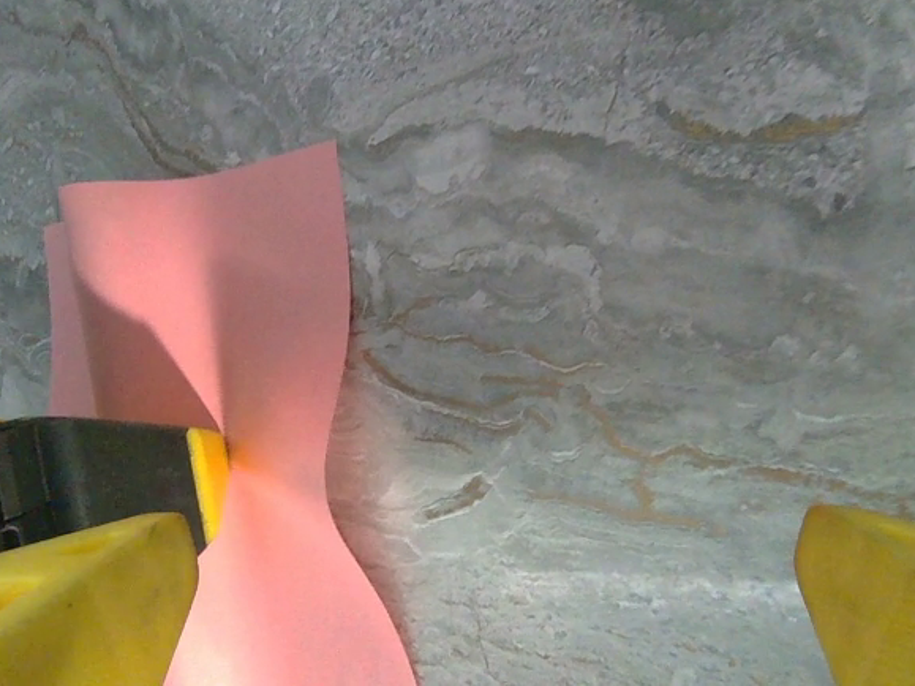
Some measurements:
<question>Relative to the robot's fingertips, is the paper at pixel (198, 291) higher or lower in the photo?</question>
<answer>higher</answer>
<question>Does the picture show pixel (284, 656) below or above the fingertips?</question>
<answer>below</answer>
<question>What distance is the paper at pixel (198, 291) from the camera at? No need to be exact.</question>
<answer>21cm</answer>
